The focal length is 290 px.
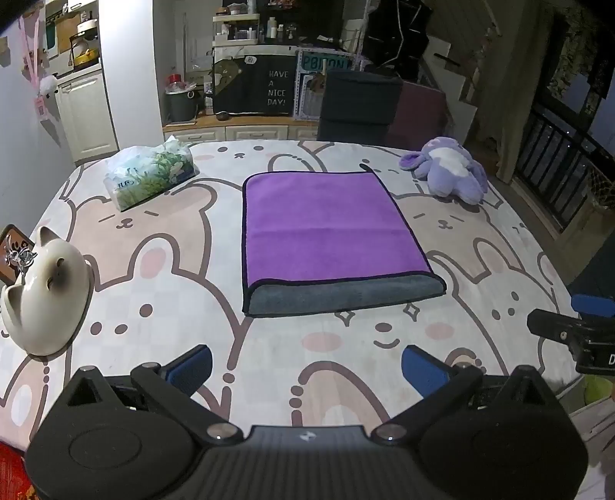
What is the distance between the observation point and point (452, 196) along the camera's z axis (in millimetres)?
609

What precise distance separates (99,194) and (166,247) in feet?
0.905

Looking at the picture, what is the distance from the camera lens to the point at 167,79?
5.347 feet

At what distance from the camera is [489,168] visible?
2.394m

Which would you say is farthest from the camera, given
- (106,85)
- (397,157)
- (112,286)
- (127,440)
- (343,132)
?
(106,85)

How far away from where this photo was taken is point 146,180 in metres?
0.453

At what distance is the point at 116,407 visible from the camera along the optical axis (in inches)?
2.41

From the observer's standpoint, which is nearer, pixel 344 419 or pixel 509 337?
pixel 344 419

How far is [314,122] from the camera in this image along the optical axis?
6.535 feet

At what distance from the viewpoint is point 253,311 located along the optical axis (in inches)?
14.00

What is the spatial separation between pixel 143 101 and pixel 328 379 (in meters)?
2.280

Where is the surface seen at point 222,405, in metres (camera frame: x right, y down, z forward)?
(-0.094, 0.139, 0.289)

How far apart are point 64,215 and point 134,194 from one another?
0.660ft

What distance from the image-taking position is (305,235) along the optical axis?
1.498 ft

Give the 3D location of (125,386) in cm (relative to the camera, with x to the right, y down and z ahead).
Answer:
(-6.4, 3.7, 8.1)

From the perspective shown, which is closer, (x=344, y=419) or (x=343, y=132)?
(x=344, y=419)

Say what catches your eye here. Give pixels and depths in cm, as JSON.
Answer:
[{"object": "purple-and-grey microfibre towel", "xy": [330, 238], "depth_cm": 46.0}]
